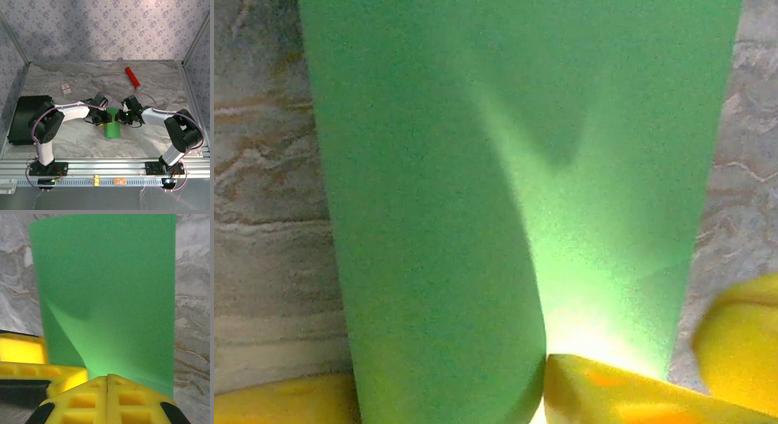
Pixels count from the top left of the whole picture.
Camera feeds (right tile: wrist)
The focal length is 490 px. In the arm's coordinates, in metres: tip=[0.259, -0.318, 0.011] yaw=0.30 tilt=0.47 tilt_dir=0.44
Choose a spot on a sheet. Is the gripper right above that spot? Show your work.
Sheet: at (454, 211)
Where the gripper would land: (441, 382)
Error right in the image ≈ 0.000 m
Error up in the image ≈ 0.037 m
Image right, in the arm's axes = (cos(yaw), sin(yaw)) = (cos(0.30), sin(0.30)) = (0.955, 0.296)
Image up, in the arm's axes = (-sin(yaw), cos(yaw)) = (-0.296, 0.955)
Move = error right × image right + error up × image up = 0.000 × (0.955, 0.296) + 0.037 × (-0.296, 0.955) = (-0.011, 0.035) m
Target = tip + move = (0.259, -0.318) + (-0.011, 0.035) = (0.248, -0.283) m
Length of the move = √((-0.011)² + 0.035²) = 0.037 m
Lined up (within 0.02 m)? 0.037 ≥ 0.02, so no
